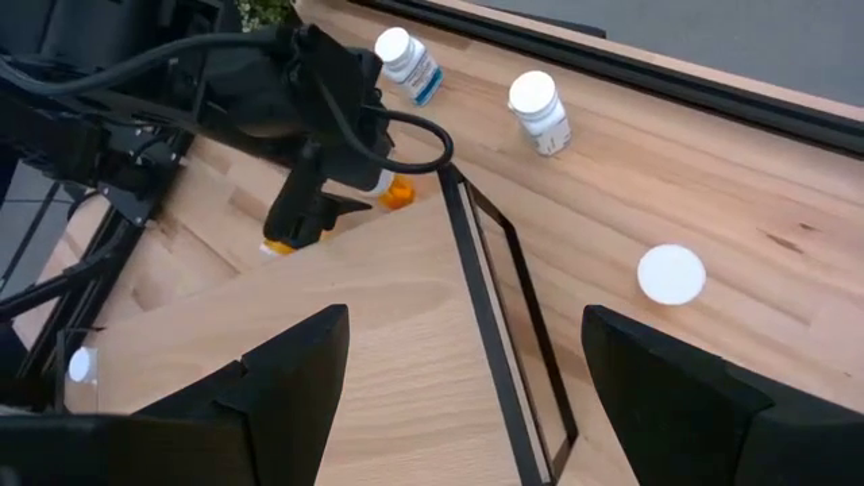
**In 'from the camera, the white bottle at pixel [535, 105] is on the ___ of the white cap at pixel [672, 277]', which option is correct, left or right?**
Left.

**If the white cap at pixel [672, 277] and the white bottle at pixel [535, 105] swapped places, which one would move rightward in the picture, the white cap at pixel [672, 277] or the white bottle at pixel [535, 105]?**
The white bottle.

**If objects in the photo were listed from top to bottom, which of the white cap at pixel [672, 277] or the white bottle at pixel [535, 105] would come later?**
The white cap.

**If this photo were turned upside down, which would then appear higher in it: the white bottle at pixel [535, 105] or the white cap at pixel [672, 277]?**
The white cap.

